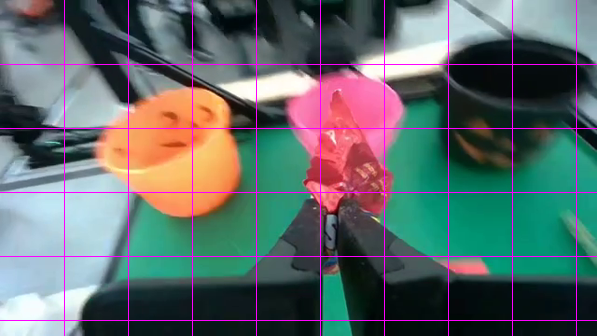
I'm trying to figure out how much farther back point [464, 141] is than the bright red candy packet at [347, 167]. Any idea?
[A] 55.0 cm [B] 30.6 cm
[B] 30.6 cm
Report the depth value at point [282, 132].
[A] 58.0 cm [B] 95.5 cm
[A] 58.0 cm
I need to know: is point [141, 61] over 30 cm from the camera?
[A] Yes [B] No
[A] Yes
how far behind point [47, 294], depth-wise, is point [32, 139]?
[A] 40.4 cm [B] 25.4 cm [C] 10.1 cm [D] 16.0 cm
[D] 16.0 cm
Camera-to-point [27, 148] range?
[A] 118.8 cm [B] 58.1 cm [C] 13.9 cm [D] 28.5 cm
[B] 58.1 cm
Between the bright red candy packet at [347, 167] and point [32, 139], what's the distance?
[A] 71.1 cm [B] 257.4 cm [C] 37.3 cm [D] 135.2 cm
[A] 71.1 cm
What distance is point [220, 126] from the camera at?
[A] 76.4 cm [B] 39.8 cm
[B] 39.8 cm
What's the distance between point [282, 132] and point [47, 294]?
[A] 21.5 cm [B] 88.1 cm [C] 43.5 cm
[C] 43.5 cm
